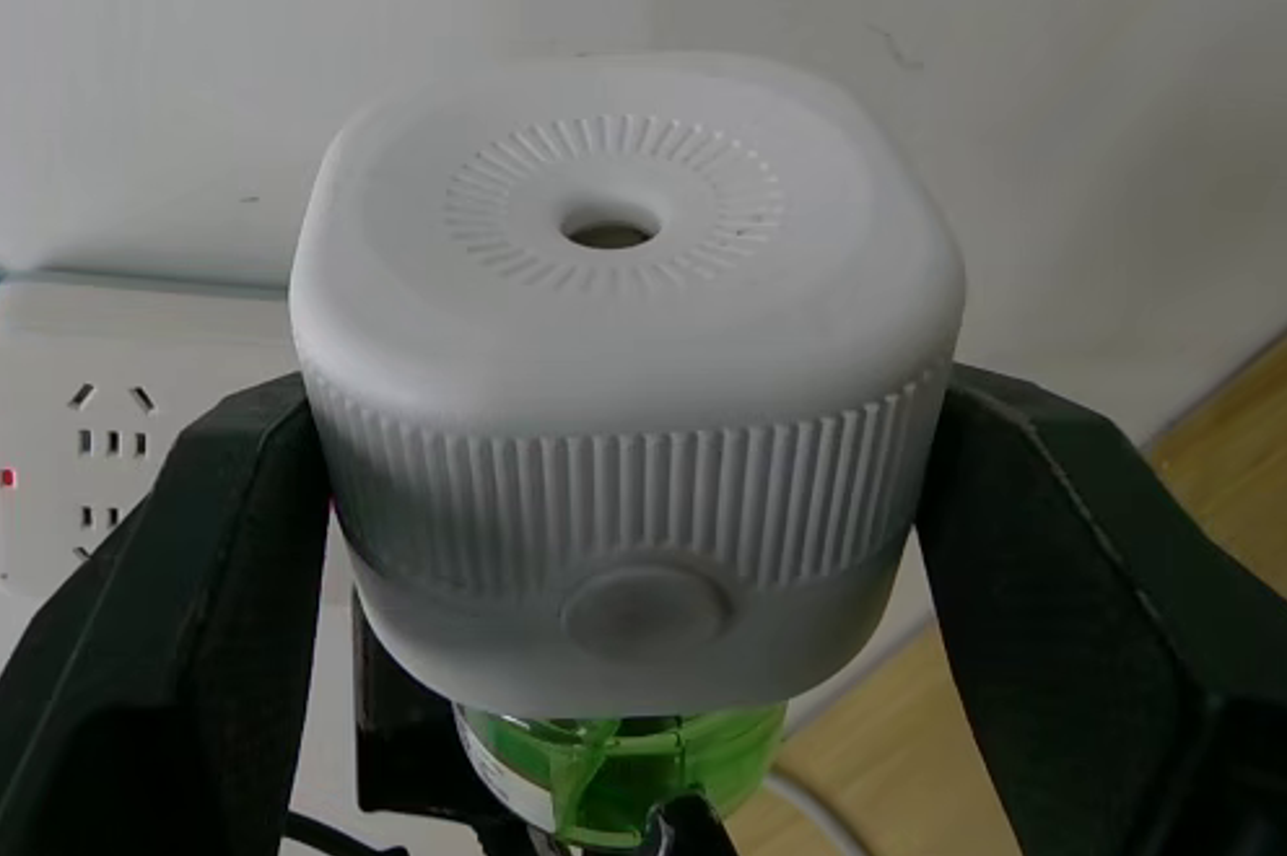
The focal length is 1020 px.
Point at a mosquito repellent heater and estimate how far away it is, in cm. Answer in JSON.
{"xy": [626, 367], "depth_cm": 7.1}
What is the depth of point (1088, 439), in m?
0.075
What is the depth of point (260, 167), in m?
0.218
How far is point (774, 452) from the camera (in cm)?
7.3
